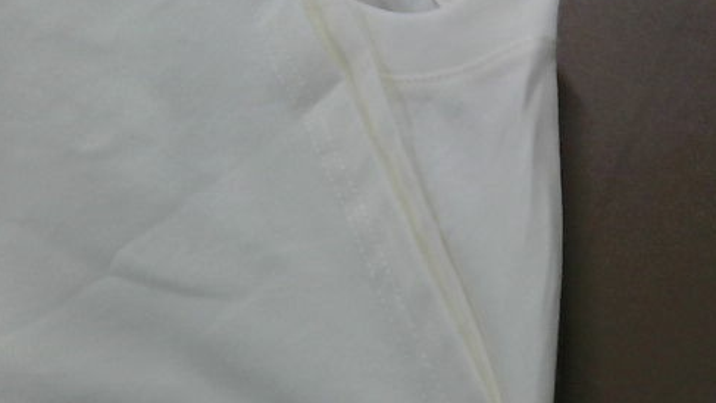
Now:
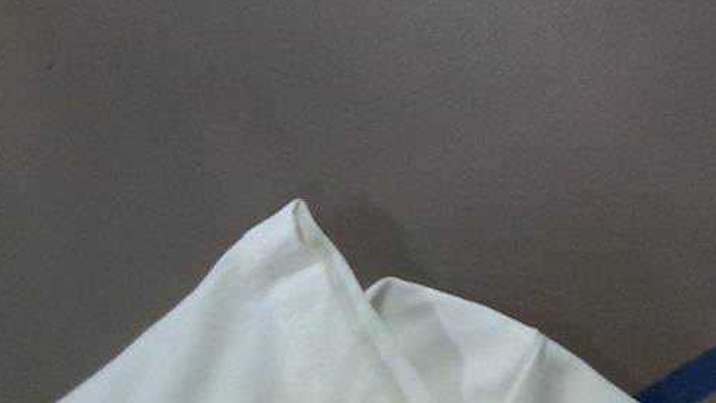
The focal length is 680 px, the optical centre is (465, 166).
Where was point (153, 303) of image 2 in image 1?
out of view
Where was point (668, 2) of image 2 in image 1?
out of view
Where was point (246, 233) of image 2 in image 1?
out of view
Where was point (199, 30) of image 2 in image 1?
out of view
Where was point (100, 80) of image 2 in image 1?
out of view
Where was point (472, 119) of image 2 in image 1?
out of view
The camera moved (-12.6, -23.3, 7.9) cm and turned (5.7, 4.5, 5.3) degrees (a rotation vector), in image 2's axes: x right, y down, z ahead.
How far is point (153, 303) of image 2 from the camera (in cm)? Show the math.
Match in image 1: out of view, so can't triangulate
Estimated depth ≈ 20.6 cm
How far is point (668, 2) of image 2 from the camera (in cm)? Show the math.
Match in image 1: out of view, so can't triangulate
Estimated depth ≈ 20.2 cm
